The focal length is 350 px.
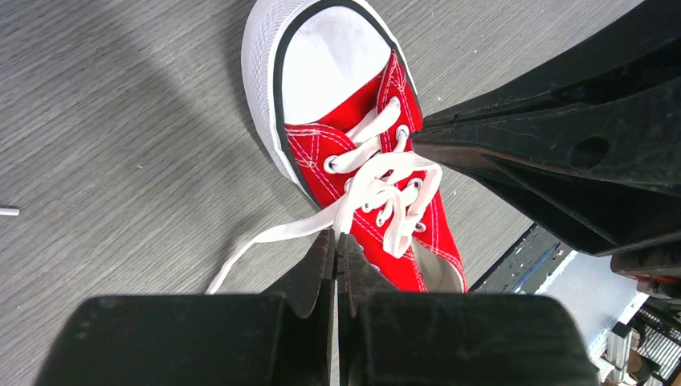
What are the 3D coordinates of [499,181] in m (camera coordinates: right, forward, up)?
(0.059, 0.127, 0.005)

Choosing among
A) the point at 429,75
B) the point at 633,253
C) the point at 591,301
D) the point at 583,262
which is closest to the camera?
the point at 633,253

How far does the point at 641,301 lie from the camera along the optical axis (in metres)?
0.783

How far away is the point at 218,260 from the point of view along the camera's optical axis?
0.673 feet

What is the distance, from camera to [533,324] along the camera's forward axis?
3.2 cm

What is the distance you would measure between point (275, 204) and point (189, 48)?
95 millimetres

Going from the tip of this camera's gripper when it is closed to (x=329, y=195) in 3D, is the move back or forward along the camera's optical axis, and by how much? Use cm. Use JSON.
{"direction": "forward", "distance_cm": 2.9}

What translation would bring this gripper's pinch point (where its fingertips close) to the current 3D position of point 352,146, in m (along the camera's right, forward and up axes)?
(0.009, 0.021, 0.041)

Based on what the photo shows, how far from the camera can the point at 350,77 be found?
0.159m

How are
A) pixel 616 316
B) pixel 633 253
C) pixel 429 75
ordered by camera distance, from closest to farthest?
pixel 633 253
pixel 429 75
pixel 616 316

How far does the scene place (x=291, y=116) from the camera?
0.154 m

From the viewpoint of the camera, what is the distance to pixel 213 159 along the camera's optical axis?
0.183 meters

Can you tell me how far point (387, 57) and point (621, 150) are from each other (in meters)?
0.120

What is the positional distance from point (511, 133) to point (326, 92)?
0.082 metres

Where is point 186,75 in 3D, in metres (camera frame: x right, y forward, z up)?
(-0.073, 0.163, 0.055)

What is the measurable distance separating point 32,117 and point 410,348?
0.177 metres

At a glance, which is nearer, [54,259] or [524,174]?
[524,174]

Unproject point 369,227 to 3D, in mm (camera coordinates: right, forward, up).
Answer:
(16, 191, -19)

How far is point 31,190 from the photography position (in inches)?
5.81

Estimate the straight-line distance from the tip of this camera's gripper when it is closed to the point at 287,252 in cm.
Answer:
8.9

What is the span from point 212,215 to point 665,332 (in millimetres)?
3559

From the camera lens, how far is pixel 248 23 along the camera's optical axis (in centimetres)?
14.7

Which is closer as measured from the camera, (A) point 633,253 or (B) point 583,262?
(A) point 633,253

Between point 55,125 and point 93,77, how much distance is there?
25mm

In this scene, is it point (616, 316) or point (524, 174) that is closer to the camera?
point (524, 174)

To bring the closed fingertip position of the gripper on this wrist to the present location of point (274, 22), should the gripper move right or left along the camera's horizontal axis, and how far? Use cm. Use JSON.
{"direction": "left", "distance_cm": 2.3}

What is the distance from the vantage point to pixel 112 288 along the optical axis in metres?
0.179
